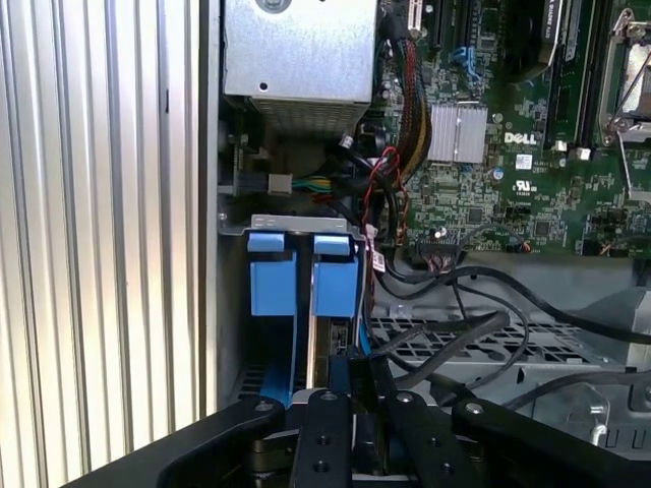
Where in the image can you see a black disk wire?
[448,345]

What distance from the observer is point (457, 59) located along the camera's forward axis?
302 mm

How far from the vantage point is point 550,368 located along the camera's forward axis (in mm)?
264

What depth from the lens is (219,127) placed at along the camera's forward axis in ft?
0.552

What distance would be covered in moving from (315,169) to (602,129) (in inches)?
9.18

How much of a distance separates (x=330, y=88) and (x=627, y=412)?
291mm

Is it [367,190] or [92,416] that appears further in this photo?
[92,416]

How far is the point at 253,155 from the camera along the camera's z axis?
0.210 meters

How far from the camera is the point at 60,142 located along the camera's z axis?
32.1cm

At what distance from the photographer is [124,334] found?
349 mm

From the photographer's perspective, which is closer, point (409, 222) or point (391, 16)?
point (391, 16)

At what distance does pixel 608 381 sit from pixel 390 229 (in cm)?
16.8

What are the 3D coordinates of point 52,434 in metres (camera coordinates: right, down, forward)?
(-0.243, 0.166, 0.356)

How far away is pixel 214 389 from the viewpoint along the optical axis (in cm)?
18.7

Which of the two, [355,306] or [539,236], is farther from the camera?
[539,236]

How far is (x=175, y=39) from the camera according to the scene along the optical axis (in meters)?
0.317

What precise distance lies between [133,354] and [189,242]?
11.2 cm

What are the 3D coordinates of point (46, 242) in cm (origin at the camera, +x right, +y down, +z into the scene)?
(-23.2, -0.6, 33.2)
